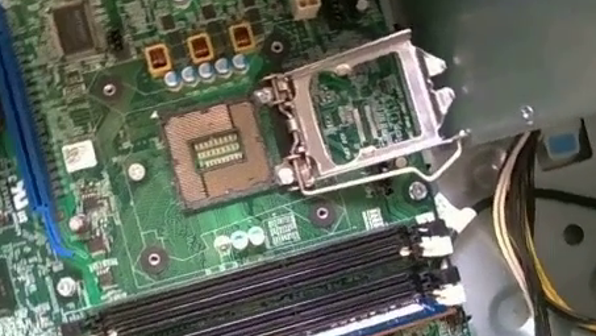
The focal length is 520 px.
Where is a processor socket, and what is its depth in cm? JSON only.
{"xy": [209, 148], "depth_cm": 22.3}
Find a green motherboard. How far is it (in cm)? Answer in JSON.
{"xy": [125, 210], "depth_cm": 22.2}
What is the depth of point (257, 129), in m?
0.222
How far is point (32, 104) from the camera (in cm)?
22.1
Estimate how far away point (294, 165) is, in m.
0.221
